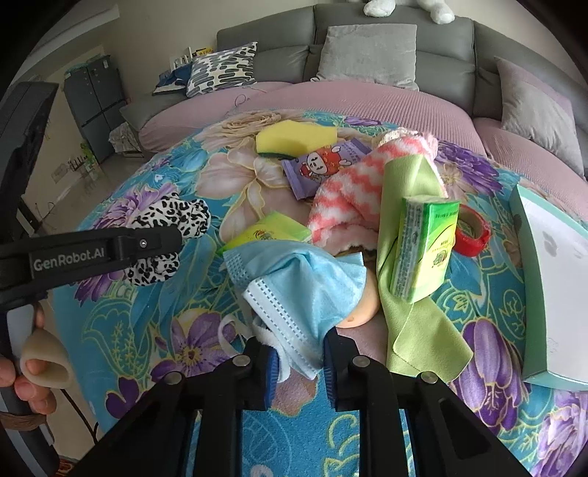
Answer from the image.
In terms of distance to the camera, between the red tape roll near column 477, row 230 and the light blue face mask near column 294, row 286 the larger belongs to the red tape roll.
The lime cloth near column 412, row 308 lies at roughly 12.9 cm from the camera.
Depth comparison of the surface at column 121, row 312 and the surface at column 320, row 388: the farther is the surface at column 121, row 312.
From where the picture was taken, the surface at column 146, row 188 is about 28.8 cm away.
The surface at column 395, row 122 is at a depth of 35.9 cm.
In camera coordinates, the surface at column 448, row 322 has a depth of 11.8 cm.
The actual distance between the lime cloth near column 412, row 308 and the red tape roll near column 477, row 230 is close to 12.1 cm.
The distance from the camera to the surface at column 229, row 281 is 17.4 cm.
